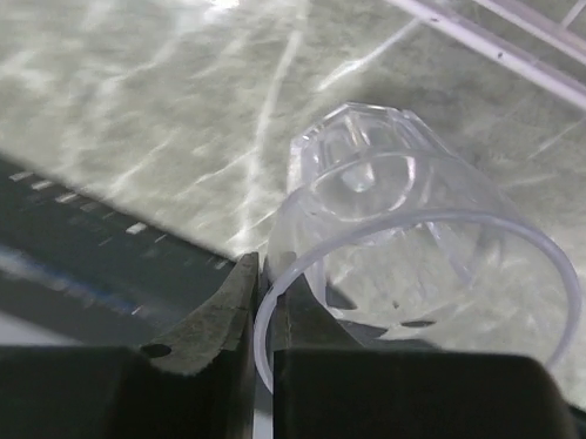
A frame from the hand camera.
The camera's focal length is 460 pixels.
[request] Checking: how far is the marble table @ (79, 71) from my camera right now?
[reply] 19.5 cm.
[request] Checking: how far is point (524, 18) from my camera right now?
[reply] 16.5 cm.
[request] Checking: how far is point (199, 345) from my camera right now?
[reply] 7.8 cm.
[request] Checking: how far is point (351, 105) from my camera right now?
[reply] 19.1 cm.
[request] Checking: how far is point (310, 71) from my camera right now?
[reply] 18.4 cm.
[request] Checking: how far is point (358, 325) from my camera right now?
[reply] 26.0 cm.
